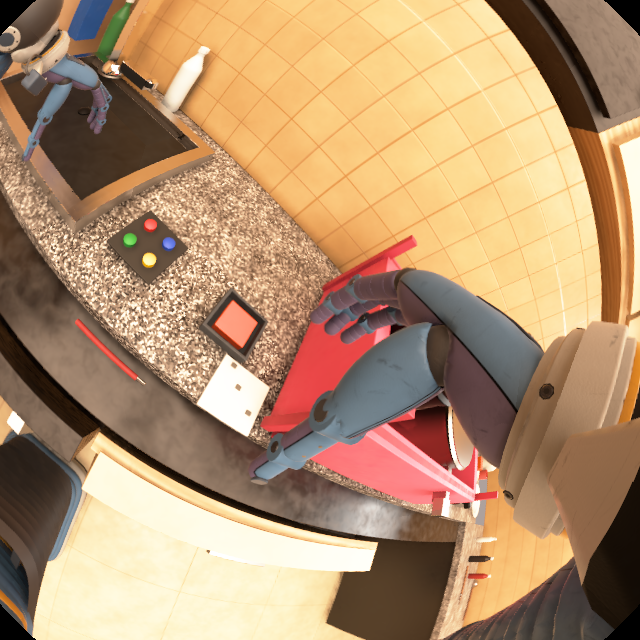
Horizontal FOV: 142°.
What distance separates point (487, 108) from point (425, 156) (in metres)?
0.238

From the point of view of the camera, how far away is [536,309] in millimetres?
746

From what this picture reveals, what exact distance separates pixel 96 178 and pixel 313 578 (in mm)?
2357

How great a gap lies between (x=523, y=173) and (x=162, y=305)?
3.119 feet

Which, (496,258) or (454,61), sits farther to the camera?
(496,258)

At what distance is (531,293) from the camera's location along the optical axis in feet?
2.344

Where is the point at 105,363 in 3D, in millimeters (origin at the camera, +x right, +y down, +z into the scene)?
(-387, 79, 348)

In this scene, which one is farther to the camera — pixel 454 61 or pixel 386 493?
pixel 386 493

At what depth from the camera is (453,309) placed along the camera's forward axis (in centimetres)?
8.3

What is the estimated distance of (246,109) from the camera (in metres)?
0.577

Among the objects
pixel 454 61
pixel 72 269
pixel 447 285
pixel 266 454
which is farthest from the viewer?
pixel 454 61

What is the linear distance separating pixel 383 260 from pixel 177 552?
160.7 centimetres

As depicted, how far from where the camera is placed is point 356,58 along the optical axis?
0.413 metres

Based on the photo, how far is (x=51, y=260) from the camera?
272 millimetres

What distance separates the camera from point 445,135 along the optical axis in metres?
0.501

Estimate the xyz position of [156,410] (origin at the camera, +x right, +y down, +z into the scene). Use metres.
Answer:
(-0.304, 0.168, 0.393)

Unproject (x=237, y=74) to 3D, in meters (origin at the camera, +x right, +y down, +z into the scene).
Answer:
(-0.246, -0.732, 0.491)

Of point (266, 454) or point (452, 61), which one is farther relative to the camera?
point (452, 61)

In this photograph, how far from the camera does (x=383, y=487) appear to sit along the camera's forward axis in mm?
585

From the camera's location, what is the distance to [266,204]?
75.0 cm

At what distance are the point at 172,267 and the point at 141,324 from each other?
0.141 m

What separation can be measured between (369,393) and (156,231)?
541mm

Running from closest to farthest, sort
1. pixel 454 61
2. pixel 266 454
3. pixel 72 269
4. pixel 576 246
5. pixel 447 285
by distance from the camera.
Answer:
pixel 447 285 → pixel 266 454 → pixel 72 269 → pixel 454 61 → pixel 576 246
